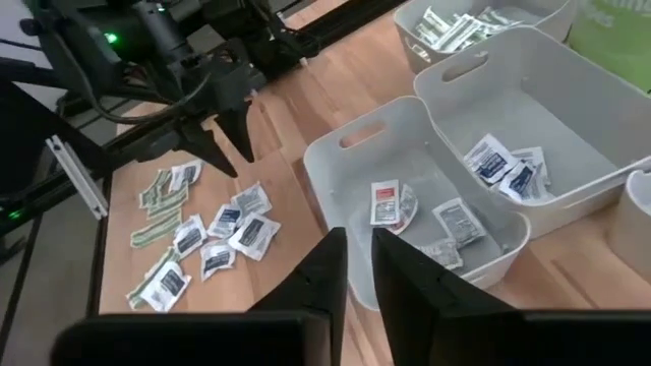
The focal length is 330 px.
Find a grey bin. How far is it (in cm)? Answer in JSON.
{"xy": [516, 89], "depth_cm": 39.2}
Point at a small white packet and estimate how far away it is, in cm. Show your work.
Location: (249, 240)
Edge pixels: (243, 252), (263, 217)
Size in pixels = sqrt((263 - 243)^2 + (252 - 217)^2) = 40 px
Physical size ≈ 5.0 cm
Distance from the camera = focal length * physical size / size in pixels = 330 * 5.0 / 40 = 41.2 cm
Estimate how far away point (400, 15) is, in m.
0.44
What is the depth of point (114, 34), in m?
0.28
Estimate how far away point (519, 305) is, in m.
0.28
